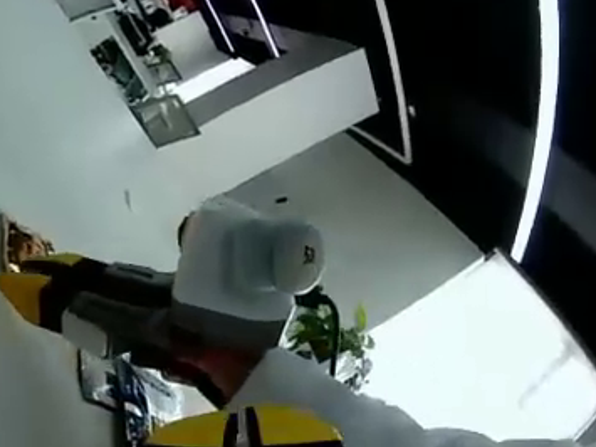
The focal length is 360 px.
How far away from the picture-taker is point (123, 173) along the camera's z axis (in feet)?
1.937

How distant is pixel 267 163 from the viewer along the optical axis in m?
3.340

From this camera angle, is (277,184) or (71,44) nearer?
(71,44)

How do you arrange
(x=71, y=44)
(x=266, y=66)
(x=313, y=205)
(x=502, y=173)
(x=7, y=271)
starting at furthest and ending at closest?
(x=313, y=205) → (x=266, y=66) → (x=502, y=173) → (x=71, y=44) → (x=7, y=271)

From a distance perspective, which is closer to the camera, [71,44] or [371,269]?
[71,44]

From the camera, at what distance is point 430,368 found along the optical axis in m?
2.441

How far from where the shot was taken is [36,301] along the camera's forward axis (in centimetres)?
16.2

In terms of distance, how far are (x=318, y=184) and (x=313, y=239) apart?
378.7cm

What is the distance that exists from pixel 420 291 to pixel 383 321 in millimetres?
423

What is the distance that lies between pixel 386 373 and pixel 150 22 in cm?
418.4

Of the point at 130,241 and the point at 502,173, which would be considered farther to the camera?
the point at 502,173

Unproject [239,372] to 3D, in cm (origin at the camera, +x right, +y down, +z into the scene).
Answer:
(-3.1, 8.2, 18.1)

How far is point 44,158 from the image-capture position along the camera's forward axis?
31.2 centimetres

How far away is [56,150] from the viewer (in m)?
0.352

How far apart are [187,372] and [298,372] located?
64mm

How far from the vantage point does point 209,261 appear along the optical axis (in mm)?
166

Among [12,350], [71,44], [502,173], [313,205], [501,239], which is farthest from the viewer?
[313,205]

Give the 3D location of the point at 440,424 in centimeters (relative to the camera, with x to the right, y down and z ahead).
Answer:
(109.6, 140.8, 213.2)

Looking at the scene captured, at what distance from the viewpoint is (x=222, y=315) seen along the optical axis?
170 millimetres

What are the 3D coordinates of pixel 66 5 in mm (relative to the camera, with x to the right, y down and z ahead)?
(-1060, -1098, 1208)

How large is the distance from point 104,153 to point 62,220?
0.285 meters

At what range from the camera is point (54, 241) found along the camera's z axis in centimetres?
26.4

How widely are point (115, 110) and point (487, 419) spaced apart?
9.257ft
